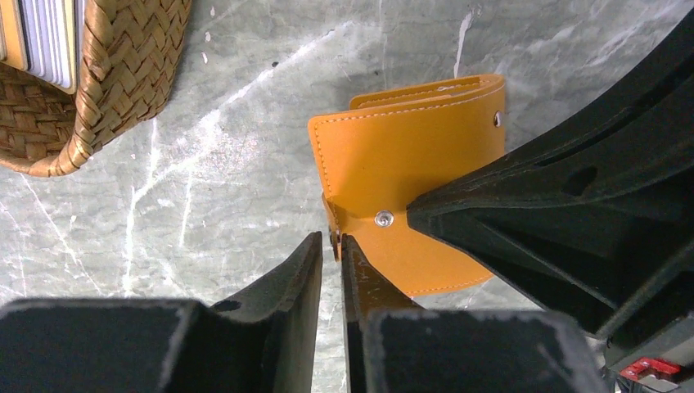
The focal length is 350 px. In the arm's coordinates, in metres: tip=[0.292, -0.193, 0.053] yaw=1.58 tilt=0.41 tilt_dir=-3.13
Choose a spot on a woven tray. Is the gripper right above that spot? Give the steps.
Woven tray: at (59, 126)
Going straight down, the gripper lands at: (333, 221)
Offset right in the image ~ -0.109 m
Offset up in the image ~ 0.045 m
Image right, in the arm's axes = (cos(yaw), sin(yaw)) = (cos(1.58), sin(1.58)) = (-0.009, 1.000)
Image up, in the arm's axes = (-sin(yaw), cos(yaw)) = (-1.000, -0.009)
Move = offset right * image right + offset up * image up = -0.109 * (-0.009, 1.000) + 0.045 * (-1.000, -0.009) = (-0.044, -0.109) m
Goal = tip + move = (0.292, -0.193) + (-0.044, -0.109) = (0.248, -0.302) m
Length of the move = sqrt((-0.044)**2 + (-0.109)**2) = 0.118 m
Lined up (within 0.02 m)? 0.118 >= 0.02, so no
